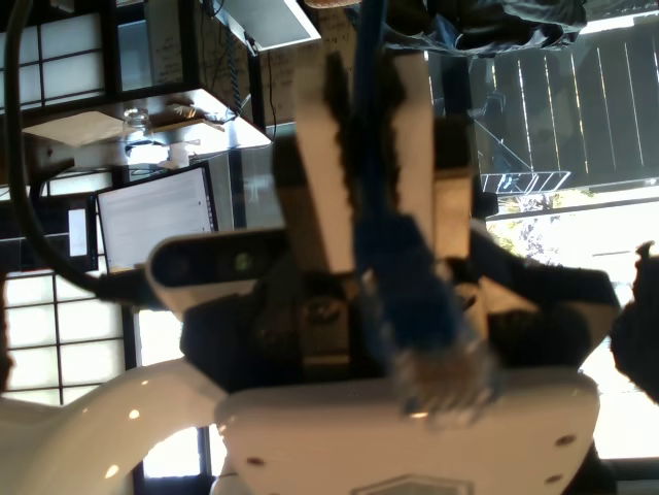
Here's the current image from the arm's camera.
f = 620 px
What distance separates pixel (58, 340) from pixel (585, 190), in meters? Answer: 2.602
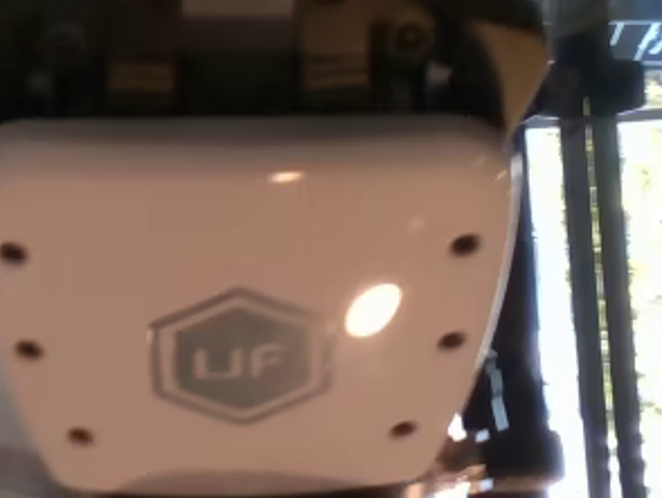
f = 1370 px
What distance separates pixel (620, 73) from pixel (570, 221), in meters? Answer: 0.352
